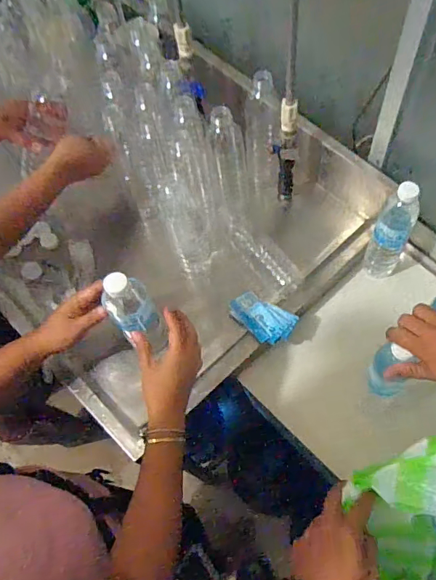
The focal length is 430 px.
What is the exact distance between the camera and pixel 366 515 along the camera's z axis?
415 millimetres

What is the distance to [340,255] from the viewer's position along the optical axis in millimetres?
789

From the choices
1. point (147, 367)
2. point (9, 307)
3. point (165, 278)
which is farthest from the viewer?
point (165, 278)

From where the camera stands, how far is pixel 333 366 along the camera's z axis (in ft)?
3.175

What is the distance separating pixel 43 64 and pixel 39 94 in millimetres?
83

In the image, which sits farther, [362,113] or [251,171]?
[251,171]

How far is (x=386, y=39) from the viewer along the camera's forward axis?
2.249 ft

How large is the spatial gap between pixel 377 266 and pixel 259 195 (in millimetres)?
273

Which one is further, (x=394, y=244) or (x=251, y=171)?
(x=251, y=171)

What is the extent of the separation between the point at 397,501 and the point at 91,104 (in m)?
0.754

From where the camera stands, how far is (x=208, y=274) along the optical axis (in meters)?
0.788

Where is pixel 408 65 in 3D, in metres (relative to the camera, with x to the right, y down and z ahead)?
(0.269, -0.304, 0.618)

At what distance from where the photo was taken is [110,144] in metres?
0.831

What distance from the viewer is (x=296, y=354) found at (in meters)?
1.002

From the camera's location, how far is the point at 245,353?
70.9 centimetres

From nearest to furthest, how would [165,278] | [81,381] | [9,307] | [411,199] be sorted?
[411,199]
[81,381]
[9,307]
[165,278]

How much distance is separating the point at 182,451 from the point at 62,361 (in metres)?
0.292

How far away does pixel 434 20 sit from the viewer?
22.17 inches

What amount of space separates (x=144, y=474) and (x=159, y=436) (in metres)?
0.049

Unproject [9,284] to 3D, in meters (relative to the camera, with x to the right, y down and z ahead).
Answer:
(-0.349, 0.002, 0.804)

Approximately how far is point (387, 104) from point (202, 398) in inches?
21.12

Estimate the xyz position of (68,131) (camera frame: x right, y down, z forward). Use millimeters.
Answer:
(-239, -253, 809)

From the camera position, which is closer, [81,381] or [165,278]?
[81,381]
